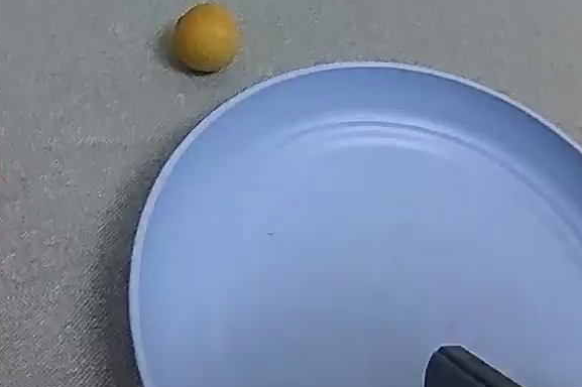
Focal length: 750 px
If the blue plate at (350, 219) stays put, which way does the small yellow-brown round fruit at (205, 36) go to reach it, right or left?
right
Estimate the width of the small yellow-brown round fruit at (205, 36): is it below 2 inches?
yes
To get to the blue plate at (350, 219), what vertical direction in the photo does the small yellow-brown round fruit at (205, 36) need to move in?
down
